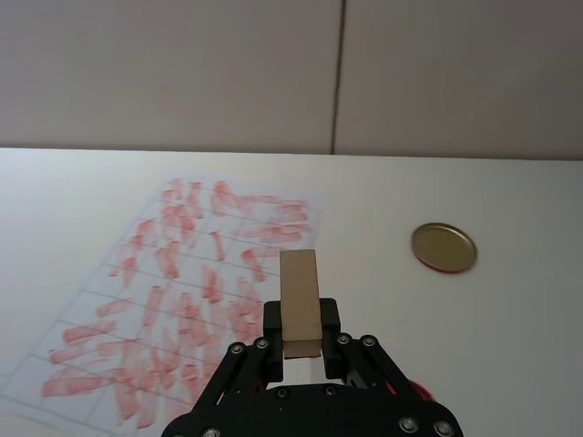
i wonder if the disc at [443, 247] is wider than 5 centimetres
Yes
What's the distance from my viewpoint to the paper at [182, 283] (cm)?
34.7 centimetres
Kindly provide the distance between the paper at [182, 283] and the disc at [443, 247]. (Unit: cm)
26.9 centimetres
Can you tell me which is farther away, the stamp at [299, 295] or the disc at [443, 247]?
The disc
